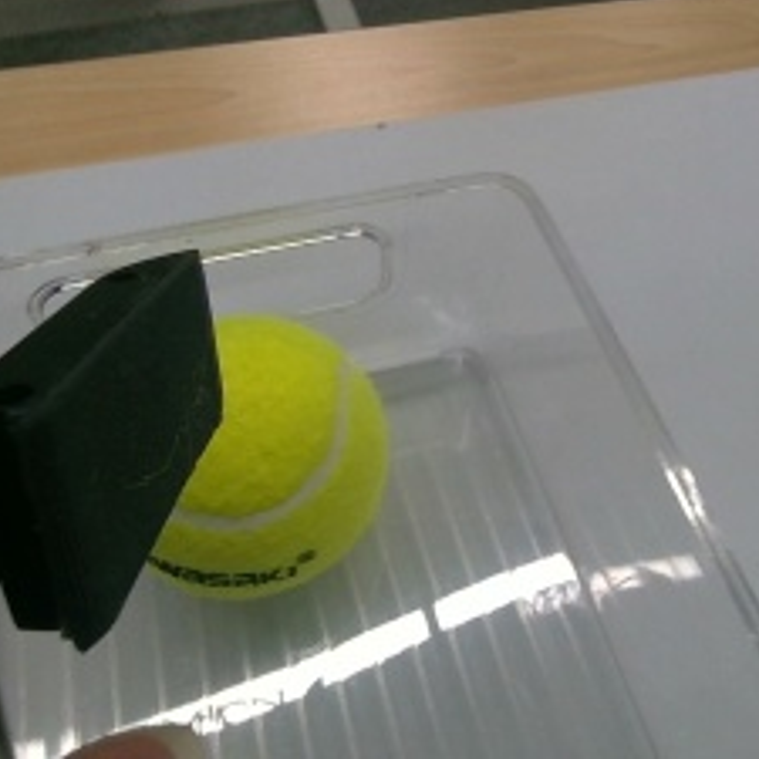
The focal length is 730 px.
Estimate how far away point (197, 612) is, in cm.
19.2
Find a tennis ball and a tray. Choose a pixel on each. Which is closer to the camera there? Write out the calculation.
Tennis ball: pixel (278, 500), depth ≈ 14.9 cm
Tray: pixel (531, 625), depth ≈ 19.7 cm
Compare the depths: 14.9 < 19.7
Closer: tennis ball
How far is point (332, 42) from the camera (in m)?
0.38
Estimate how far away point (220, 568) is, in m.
0.15
